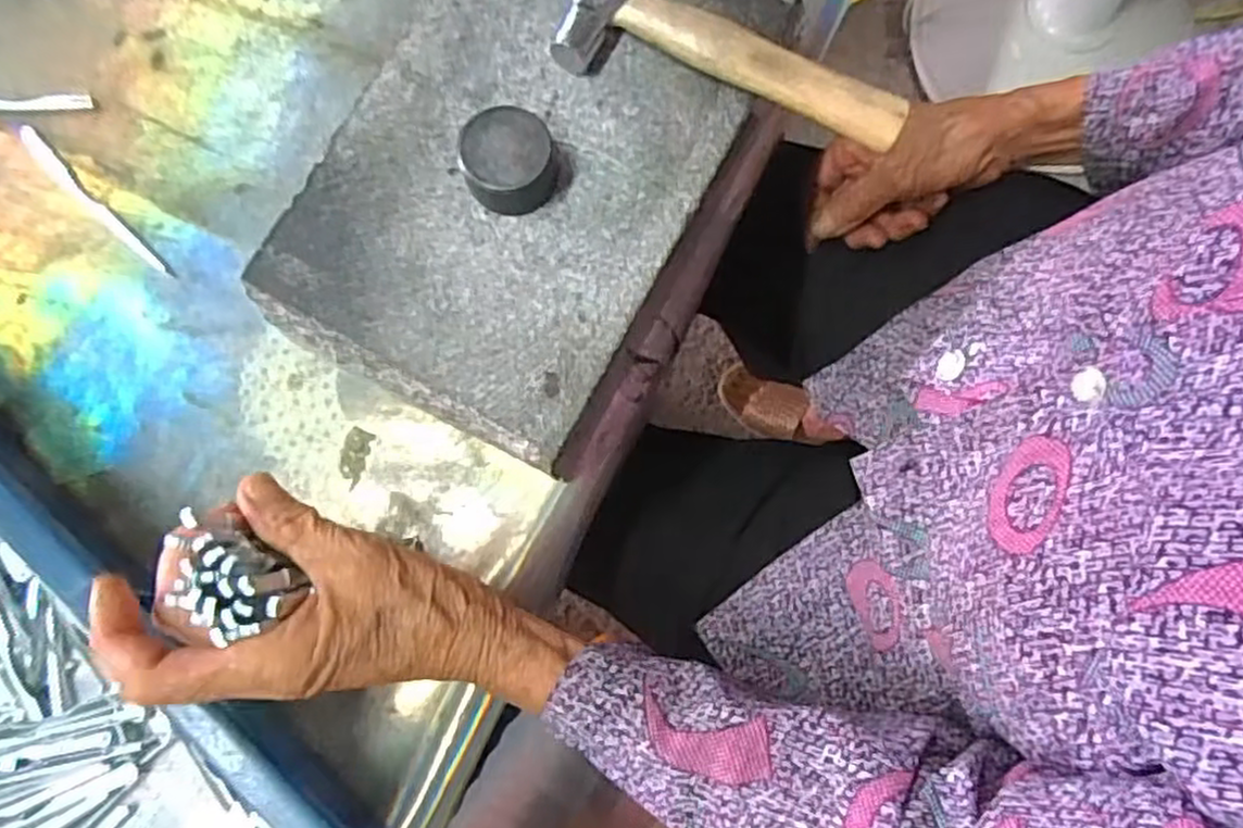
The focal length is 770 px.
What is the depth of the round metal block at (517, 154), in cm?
32.3
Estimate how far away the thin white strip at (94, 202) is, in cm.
37.4
